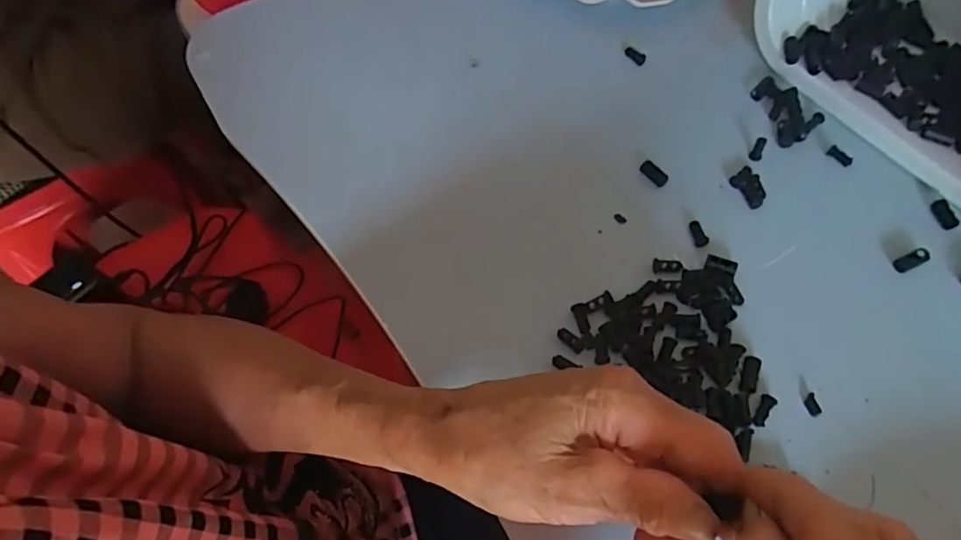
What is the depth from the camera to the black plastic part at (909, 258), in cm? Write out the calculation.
Opposite edges: (894, 269), (928, 251)
Actual size parallel to the image plane ≈ 2.2 cm
Size in the image = √((928 − 894)² + (269 − 251)²) = 38 px
Focal length ≈ 570 px
Distance = focal length × actual size ÷ size in the image = 570 × 2.2 ÷ 38 = 33.0 cm
